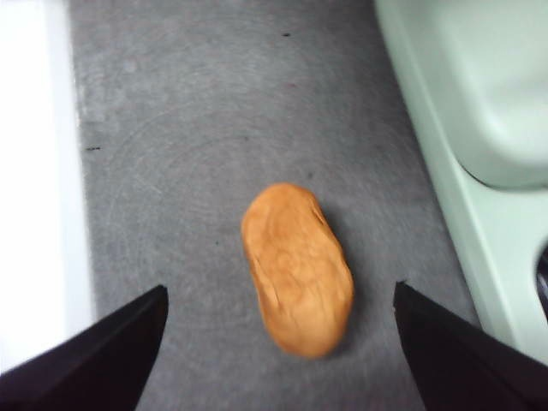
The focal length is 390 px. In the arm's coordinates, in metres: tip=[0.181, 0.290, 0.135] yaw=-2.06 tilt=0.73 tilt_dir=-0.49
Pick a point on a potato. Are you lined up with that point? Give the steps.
Potato: at (301, 276)
Spot straight below the gripper: (280, 315)
Offset right in the picture: about 0.011 m
Offset up in the picture: about 0.020 m
Picture right, in the arm's axes = (cos(yaw), sin(yaw)) = (cos(-2.06), sin(-2.06)) = (-0.470, -0.883)
Picture up, in the arm's axes = (-sin(yaw), cos(yaw)) = (0.883, -0.470)
Move = offset right * picture right + offset up * picture up = 0.011 * (-0.470, -0.883) + 0.020 * (0.883, -0.470) = (0.012, -0.019) m
Target = tip + move = (0.181, 0.290) + (0.012, -0.019) = (0.193, 0.271) m
Length of the move = sqrt(0.012^2 + (-0.019)^2) = 0.022 m
Lined up (within 0.02 m)? 0.022 >= 0.02, so no
